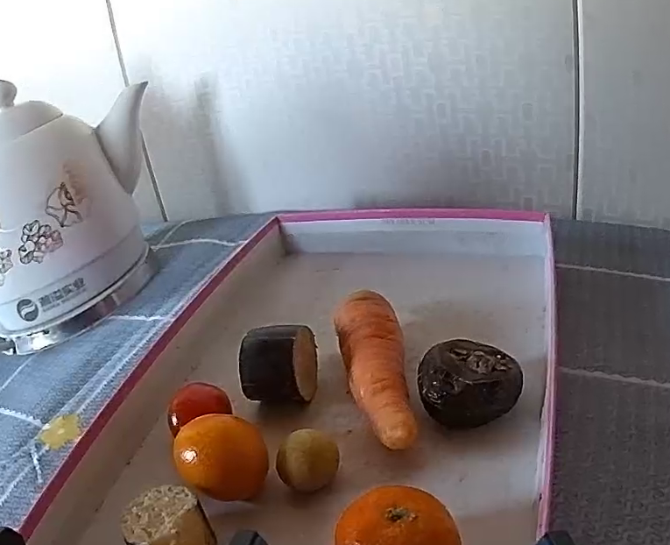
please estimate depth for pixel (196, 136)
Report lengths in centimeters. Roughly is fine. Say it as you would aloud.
forty-eight centimetres

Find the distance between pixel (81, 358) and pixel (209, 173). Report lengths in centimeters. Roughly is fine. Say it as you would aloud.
twenty-three centimetres

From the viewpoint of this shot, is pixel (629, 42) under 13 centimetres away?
no

